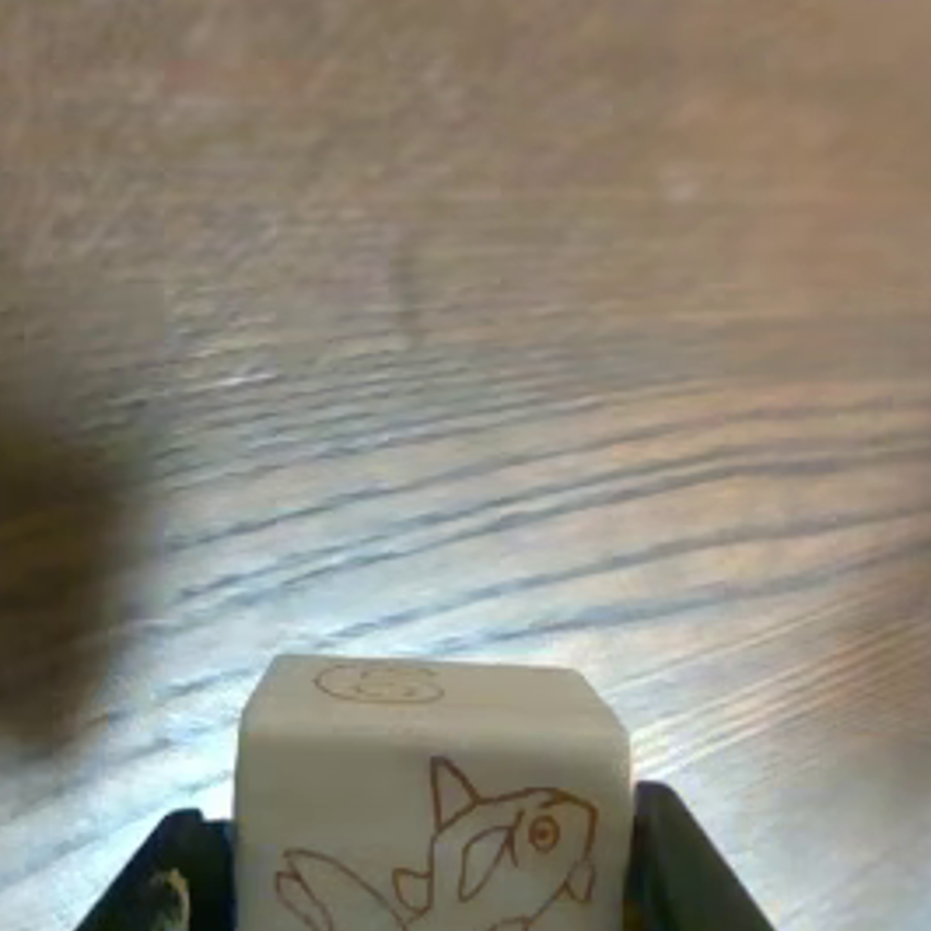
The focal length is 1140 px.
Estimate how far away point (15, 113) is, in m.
0.106
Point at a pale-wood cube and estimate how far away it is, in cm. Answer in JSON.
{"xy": [432, 775], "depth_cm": 8.2}
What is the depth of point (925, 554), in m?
0.241
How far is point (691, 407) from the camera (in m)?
0.181
